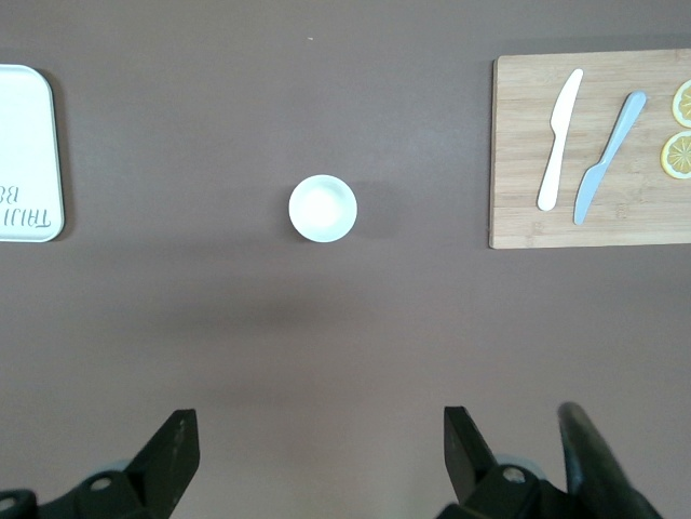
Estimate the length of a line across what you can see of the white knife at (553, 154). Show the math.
Real size ~ 17.0 cm
Endpoints: (542, 210), (572, 71)
Size in the image = sqrt((572 - 542)**2 + (210 - 71)**2) = 142 px
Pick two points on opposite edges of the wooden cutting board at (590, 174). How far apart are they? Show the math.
Real size ~ 23.8 cm
Endpoints: (590, 53), (590, 245)
Size in the image = 245 - 53 = 192 px
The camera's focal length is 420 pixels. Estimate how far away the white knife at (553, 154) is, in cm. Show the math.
Distance = focal length * real size / size in the image = 420 * 17.0 / 142 = 50.3 cm
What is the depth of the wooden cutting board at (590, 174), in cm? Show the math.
Distance = focal length * real size / size in the image = 420 * 23.8 / 192 = 52.1 cm
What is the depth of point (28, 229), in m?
0.55
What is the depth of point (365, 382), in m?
0.59
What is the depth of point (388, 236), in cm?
55.8
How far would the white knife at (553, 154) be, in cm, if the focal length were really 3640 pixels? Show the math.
Distance = focal length * real size / size in the image = 3640 * 17.0 / 142 = 435.8 cm
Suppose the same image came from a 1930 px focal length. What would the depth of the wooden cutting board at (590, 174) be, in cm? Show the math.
Distance = focal length * real size / size in the image = 1930 * 23.8 / 192 = 239.2 cm
